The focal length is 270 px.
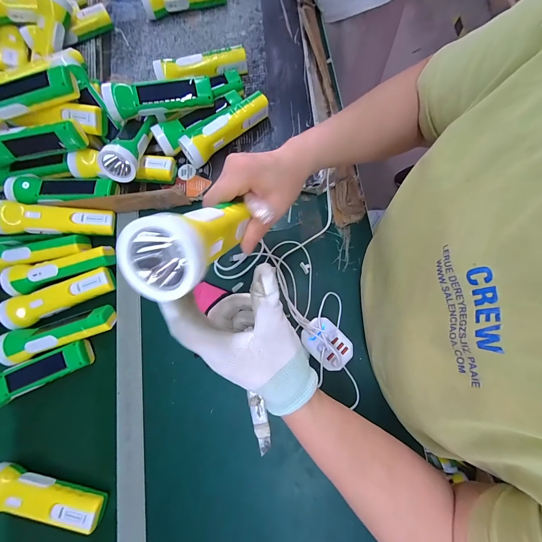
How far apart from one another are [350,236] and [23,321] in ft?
1.799

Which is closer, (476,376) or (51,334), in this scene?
(476,376)

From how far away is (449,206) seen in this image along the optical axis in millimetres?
230

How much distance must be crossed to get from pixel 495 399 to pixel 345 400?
0.787ft

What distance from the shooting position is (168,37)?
56.3 cm

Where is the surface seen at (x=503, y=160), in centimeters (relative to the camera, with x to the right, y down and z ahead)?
(16.8, -8.0, 19.6)

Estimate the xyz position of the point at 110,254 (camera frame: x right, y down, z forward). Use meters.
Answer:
(-0.275, -0.028, 0.465)

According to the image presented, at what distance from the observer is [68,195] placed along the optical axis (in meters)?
0.452

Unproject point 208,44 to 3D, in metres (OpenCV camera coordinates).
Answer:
(-0.128, -0.465, 0.557)

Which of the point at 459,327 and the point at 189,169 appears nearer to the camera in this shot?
the point at 459,327

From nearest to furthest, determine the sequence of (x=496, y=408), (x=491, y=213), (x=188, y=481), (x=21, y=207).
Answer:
1. (x=496, y=408)
2. (x=491, y=213)
3. (x=188, y=481)
4. (x=21, y=207)

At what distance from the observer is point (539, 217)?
0.560ft

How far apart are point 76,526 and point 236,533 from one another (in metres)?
0.213

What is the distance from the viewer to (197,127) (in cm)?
46.0

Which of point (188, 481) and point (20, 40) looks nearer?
point (188, 481)

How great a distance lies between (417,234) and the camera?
0.844ft

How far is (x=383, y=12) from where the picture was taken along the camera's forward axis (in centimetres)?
51.5

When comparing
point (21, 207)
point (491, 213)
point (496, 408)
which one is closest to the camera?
point (496, 408)

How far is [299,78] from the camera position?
516mm

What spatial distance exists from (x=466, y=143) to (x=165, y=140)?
1.373ft

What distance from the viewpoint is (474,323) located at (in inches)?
8.03

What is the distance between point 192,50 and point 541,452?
2.516 feet

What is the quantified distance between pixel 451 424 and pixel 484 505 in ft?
0.195
